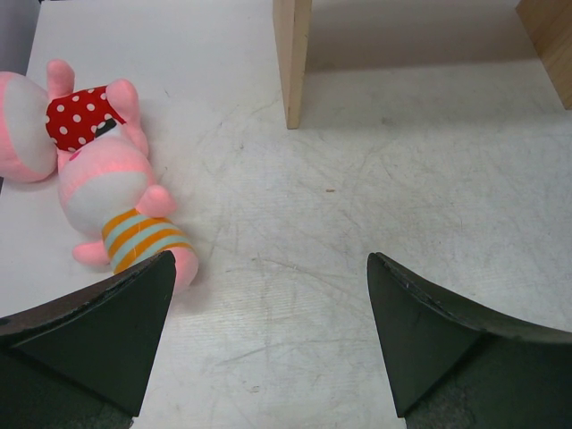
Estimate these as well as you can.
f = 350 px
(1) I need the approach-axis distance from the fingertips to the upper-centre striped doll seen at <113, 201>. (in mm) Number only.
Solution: 130
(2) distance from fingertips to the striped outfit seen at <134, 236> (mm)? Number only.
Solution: 210
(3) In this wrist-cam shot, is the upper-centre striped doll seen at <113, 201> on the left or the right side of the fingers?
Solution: left
